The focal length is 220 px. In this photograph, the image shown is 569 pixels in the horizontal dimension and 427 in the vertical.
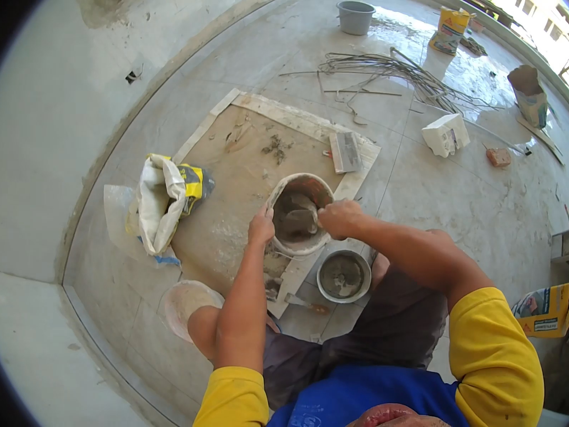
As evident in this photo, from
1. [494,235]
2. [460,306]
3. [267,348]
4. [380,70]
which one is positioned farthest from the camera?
[380,70]

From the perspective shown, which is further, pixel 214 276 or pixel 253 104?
pixel 253 104

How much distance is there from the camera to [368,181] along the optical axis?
850 mm

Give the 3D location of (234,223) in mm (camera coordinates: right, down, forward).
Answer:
(-200, 39, 851)

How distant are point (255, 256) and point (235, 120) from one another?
78.0 centimetres

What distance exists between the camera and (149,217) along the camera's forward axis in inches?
24.12

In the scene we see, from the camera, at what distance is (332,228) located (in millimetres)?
414

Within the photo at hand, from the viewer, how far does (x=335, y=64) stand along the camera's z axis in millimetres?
1069

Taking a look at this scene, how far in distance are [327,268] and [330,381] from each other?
48.5cm

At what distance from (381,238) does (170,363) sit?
1078 millimetres

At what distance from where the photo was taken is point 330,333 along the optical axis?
28.28 inches

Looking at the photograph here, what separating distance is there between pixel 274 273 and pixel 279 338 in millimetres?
330

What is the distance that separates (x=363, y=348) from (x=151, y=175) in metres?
0.828

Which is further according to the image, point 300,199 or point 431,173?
point 431,173

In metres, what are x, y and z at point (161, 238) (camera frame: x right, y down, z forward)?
(-0.372, 0.074, 0.580)

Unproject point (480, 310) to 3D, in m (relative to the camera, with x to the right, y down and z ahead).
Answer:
(0.230, 0.118, 0.161)

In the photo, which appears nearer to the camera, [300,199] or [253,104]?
[300,199]

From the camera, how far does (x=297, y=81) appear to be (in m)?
1.077

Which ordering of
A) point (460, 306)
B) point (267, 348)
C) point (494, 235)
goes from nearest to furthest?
point (460, 306), point (267, 348), point (494, 235)

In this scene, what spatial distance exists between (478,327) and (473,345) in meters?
0.023

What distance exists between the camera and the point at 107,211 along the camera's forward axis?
0.704 m

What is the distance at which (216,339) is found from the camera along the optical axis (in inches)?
11.95

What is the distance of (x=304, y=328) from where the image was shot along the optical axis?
0.737 m
